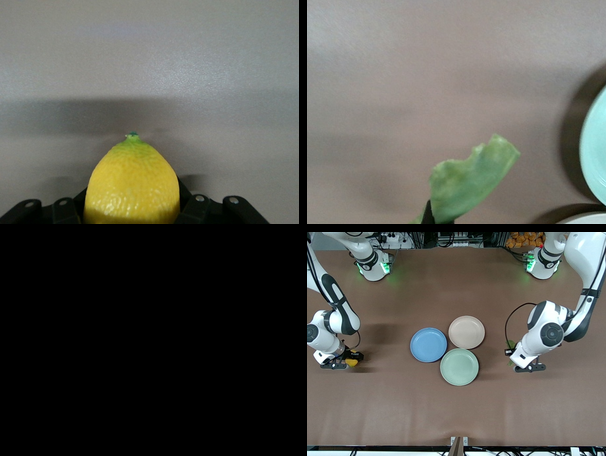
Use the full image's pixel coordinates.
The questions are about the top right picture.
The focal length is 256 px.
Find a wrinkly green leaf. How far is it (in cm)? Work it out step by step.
Pixel: (471, 177)
Endpoints: (430, 199), (519, 153)
Size in pixels = √((519 − 430)² + (199 − 153)²) = 100 px
True size ≈ 5.8 cm
Depth = focal length × true size ÷ size in pixels = 256 × 5.8 ÷ 100 = 14.8 cm
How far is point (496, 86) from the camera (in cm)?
27.8
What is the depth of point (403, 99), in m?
0.28
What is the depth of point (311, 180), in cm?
29.7
